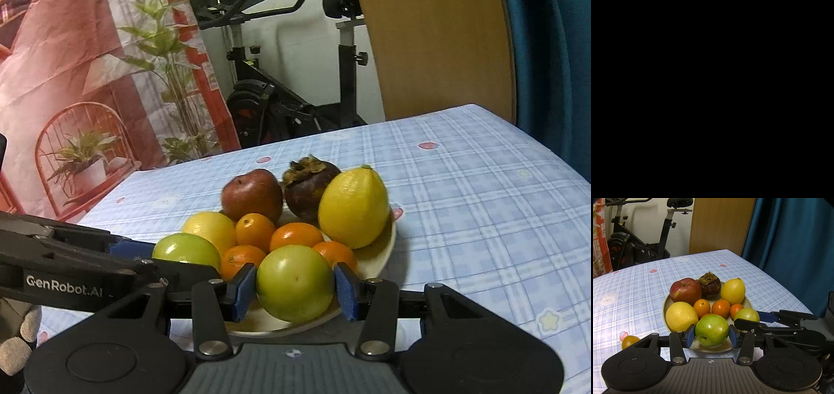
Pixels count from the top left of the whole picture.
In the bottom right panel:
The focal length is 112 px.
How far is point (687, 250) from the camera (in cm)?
116.7
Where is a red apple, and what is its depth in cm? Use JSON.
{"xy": [685, 291], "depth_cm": 20.3}
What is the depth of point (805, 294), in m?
0.35
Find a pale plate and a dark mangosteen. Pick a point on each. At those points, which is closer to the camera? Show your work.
Pale plate: at (665, 303), depth ~ 21.3 cm
Dark mangosteen: at (711, 286), depth ~ 23.9 cm
Comparison: 21.3 < 23.9
Closer: pale plate
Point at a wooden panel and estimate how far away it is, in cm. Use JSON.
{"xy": [721, 223], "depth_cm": 49.0}
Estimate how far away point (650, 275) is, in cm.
31.6
